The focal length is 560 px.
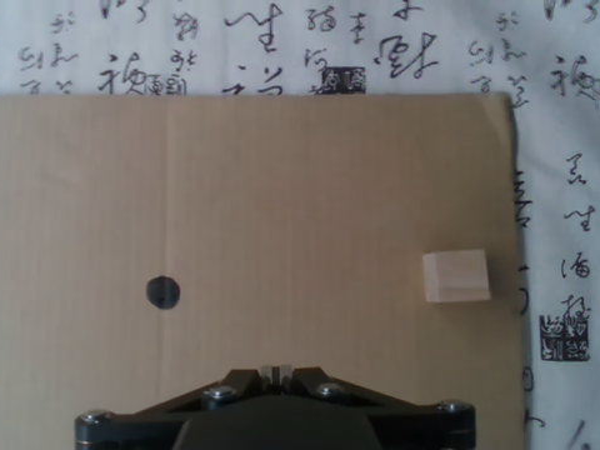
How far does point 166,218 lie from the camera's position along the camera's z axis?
1.195 ft

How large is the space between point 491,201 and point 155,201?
0.218 metres

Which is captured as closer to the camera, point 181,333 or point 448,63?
point 181,333

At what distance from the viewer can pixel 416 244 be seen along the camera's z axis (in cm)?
36.4

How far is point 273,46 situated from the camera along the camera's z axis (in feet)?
1.259

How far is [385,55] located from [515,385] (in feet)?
0.751

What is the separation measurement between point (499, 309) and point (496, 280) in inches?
0.71

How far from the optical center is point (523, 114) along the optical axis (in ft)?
1.236

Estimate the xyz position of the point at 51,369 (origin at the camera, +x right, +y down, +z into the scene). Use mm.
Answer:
(-156, 91, 353)

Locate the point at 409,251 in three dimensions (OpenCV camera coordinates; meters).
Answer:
(0.070, 0.017, 0.364)

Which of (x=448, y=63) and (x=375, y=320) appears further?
(x=448, y=63)

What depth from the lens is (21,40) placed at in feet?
1.254

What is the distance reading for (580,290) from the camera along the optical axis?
1.211 feet

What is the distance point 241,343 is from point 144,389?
6.7 cm

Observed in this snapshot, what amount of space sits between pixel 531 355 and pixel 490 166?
0.403 feet

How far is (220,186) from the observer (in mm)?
367

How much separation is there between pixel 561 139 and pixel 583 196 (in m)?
0.040

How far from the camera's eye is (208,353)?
356 mm

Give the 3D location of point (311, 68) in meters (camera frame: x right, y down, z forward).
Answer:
(0.008, -0.107, 0.383)

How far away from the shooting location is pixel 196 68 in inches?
15.02
